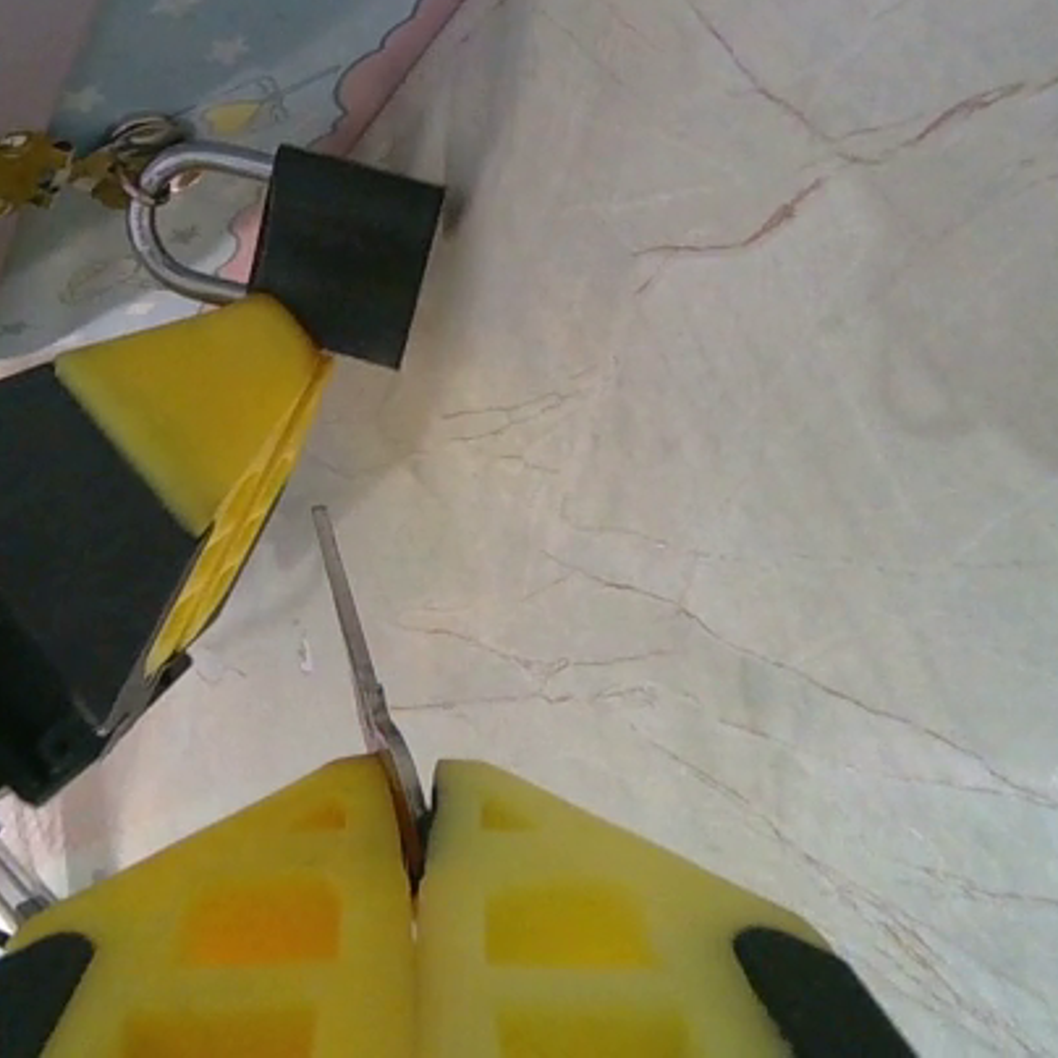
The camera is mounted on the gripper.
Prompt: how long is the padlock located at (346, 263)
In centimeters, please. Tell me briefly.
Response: Roughly 5.1 centimetres.

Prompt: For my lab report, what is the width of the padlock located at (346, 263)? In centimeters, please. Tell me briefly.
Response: My estimate is 2.5 centimetres.

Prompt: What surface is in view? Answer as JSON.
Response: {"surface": "pale, marble-look surface with brownish veins"}

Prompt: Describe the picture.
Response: One yellow and black gripper holds a thin metal piece while another is at a black padlock with a silver shackle, above a pale veined surface.

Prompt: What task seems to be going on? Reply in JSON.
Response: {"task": "using a key-like metal piece to work on a padlock"}

